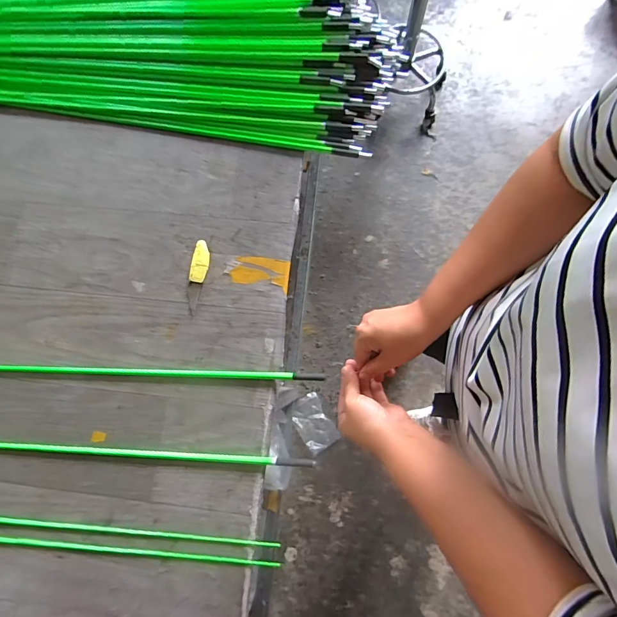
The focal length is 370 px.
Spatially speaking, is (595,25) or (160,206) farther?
(595,25)

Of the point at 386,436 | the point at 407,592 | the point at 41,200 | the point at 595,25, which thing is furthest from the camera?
the point at 595,25

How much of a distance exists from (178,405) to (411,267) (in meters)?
0.986

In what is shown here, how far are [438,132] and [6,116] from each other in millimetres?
1218

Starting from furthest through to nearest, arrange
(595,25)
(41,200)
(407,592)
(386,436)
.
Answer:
(595,25) → (407,592) → (41,200) → (386,436)

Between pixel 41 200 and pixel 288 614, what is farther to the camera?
pixel 288 614

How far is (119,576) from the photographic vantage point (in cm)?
43.4

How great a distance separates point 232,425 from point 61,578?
26.2cm

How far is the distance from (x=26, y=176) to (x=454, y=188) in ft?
3.966

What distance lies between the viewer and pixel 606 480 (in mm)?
171

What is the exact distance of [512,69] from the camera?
1279 millimetres

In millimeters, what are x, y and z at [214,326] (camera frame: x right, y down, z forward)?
(-125, 23, 492)

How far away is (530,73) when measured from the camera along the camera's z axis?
1.279 metres

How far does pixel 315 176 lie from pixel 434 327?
880 mm

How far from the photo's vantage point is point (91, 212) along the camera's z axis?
532 mm

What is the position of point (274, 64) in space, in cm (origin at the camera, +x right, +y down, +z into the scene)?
(-5.0, -35.3, 53.4)

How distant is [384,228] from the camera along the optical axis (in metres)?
1.305

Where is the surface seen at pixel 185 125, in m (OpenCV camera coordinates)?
(-0.184, -0.273, 0.551)

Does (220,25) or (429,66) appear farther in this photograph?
(429,66)

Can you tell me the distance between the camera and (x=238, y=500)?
17.50 inches

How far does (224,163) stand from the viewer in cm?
54.1

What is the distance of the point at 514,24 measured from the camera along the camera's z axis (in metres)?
1.273

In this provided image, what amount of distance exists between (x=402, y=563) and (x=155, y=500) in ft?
3.189
